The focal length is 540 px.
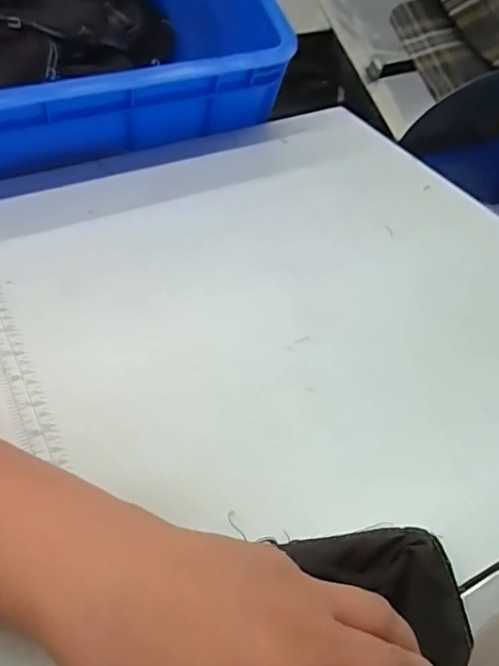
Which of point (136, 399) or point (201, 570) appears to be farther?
point (136, 399)

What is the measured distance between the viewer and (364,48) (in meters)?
0.873

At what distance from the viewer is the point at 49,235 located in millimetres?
479

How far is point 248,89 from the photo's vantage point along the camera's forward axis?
0.588 metres

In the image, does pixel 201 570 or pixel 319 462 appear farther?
pixel 319 462

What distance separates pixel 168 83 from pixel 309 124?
0.180 m

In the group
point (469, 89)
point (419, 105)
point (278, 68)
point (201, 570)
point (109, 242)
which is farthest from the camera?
point (419, 105)

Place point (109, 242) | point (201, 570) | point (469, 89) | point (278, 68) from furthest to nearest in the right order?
point (469, 89) > point (278, 68) > point (109, 242) > point (201, 570)

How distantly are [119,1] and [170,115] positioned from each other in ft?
0.985

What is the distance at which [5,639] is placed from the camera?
24.0 centimetres

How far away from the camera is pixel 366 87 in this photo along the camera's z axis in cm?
87.3

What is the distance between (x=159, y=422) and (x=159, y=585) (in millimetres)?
354

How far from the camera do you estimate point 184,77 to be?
53.8cm

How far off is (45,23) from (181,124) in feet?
0.507

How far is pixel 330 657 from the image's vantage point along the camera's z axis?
0.183m

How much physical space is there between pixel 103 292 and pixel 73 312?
0.032 metres

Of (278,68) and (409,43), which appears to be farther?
(409,43)

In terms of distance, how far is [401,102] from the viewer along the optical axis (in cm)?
87.5

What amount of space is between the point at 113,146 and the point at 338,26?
51.4 cm

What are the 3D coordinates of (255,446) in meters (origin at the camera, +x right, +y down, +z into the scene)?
(0.006, 0.114, 0.531)

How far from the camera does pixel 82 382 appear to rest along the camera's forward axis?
0.512 metres

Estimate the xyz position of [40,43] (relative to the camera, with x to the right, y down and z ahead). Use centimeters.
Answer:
(-20.2, -27.7, 55.9)

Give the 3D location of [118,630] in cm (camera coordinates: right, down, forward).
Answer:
(-4.5, 10.2, 17.6)
